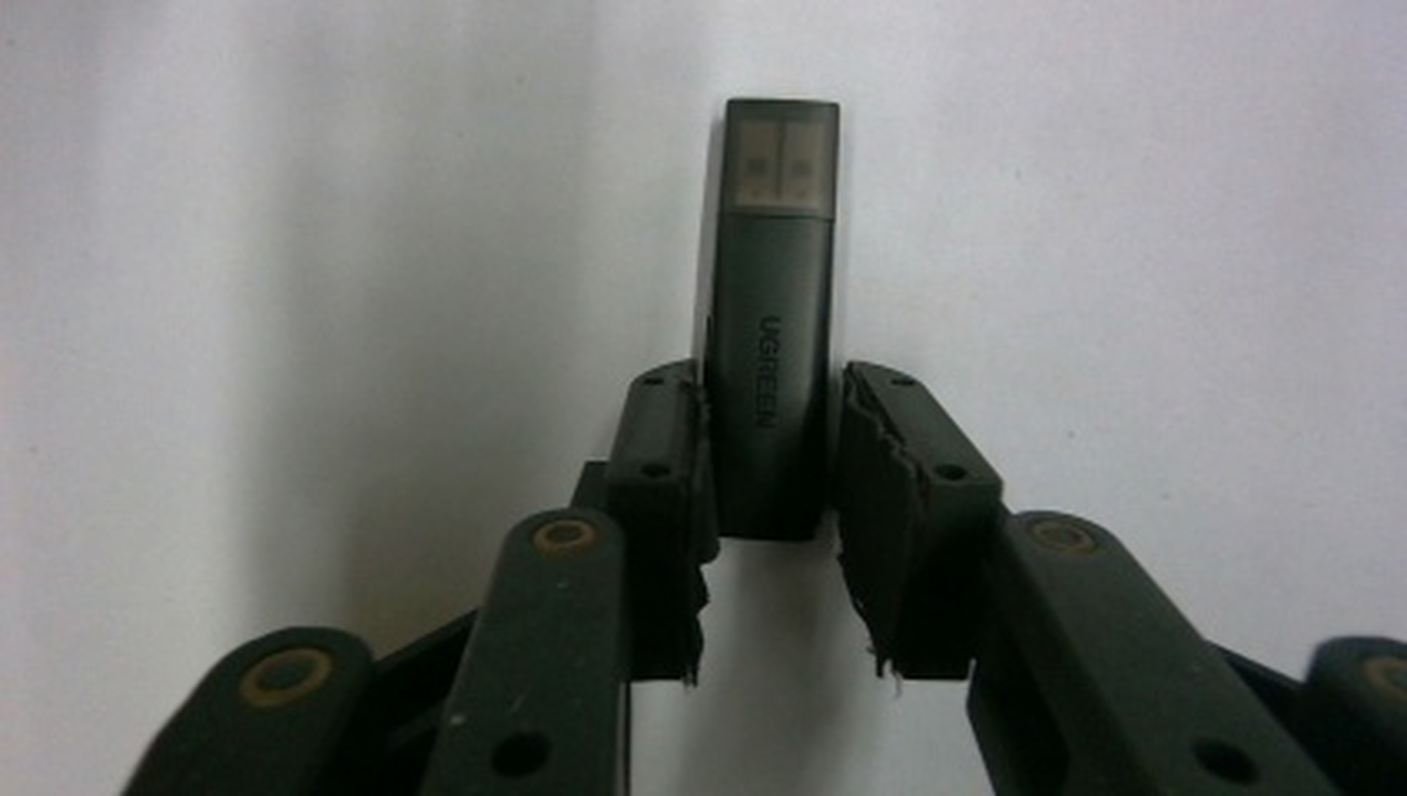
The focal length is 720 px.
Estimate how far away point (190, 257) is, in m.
0.111
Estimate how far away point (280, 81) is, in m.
0.107
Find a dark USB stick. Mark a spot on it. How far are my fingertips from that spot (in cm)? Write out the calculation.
Where the fingertips would meet: at (765, 446), depth ≈ 11.4 cm
Dark USB stick: at (768, 320), depth ≈ 8.9 cm
Ahead = object depth − fingertip depth = 8.9 − 11.4 = -2.5 cm
Right of the fingertips ≈ -0.2 cm
Down from the fingertips ≈ -1.7 cm
Total distance = √(ahead² + right² + down²) = √((-2.5)² + (-0.2)² + (-1.7)²) = 3.0 cm
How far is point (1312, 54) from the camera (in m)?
0.100
